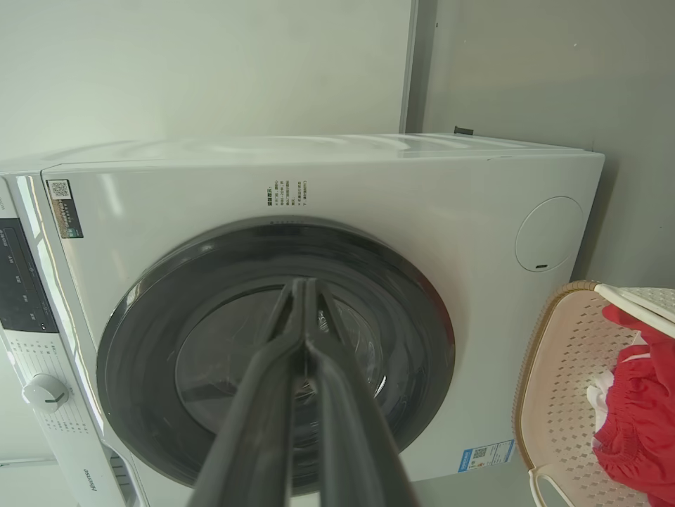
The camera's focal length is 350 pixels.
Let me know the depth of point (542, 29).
Approximately 61.4 cm.

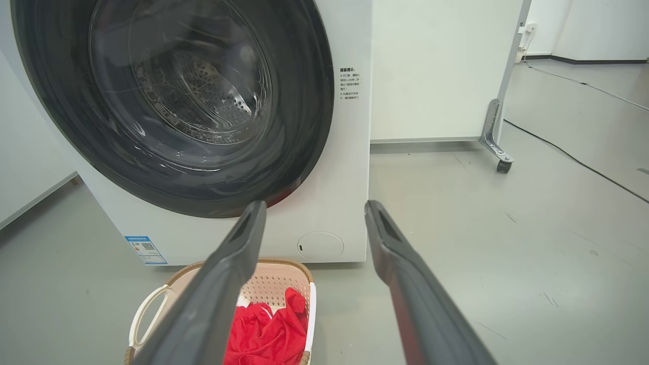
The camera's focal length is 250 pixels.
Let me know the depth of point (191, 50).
Approximately 41.0 cm.

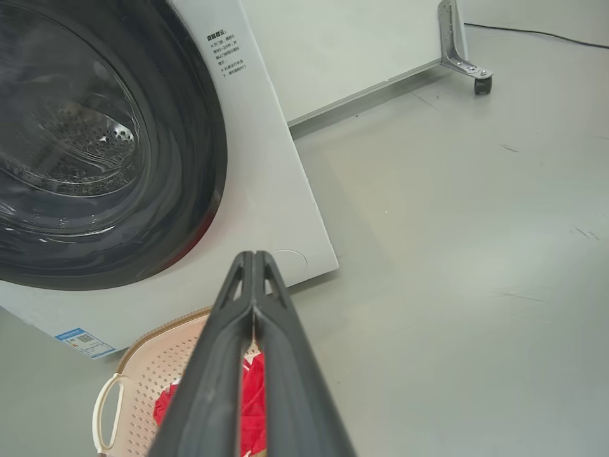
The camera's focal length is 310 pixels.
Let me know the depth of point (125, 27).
Approximately 31.5 cm.

